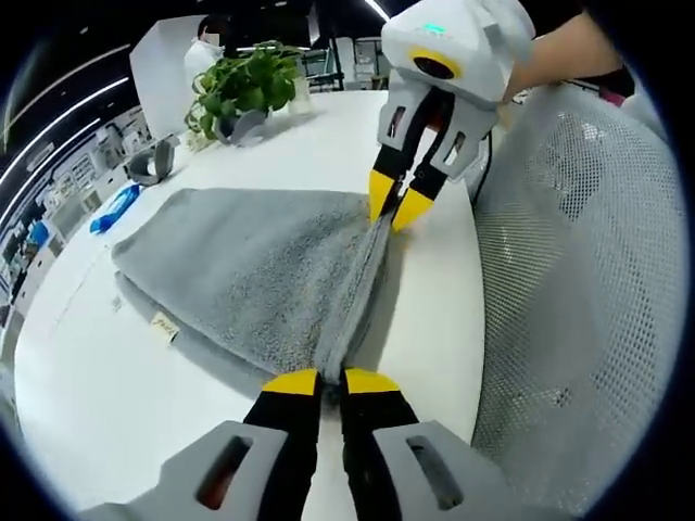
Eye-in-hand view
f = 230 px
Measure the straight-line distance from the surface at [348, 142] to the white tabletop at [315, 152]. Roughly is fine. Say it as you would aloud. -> Seven centimetres.
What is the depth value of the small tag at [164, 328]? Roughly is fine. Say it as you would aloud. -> Fifteen centimetres.
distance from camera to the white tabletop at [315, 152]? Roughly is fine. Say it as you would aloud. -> Thirty-eight centimetres.
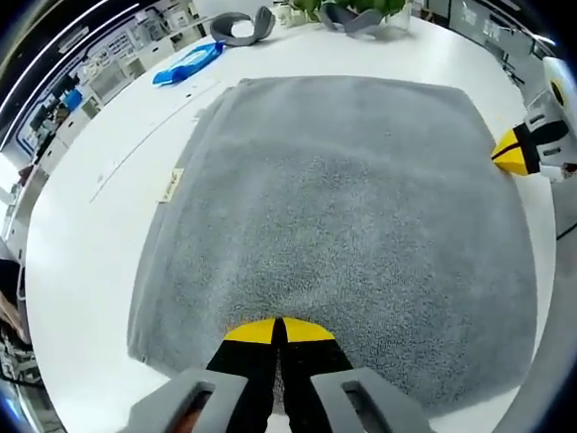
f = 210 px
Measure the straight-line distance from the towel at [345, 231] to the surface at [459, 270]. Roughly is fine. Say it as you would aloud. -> Nine centimetres.
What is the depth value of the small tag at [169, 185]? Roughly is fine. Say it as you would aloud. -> Eighteen centimetres.
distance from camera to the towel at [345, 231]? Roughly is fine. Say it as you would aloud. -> Thirteen centimetres.
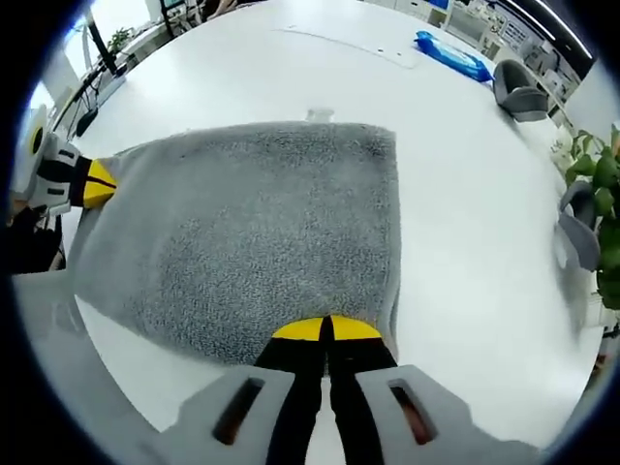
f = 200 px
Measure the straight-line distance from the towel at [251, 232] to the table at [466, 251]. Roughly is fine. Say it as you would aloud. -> Seventeen centimetres.
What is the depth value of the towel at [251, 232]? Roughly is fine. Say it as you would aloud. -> Thirteen centimetres.
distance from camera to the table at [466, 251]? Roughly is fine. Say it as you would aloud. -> Fourteen centimetres.
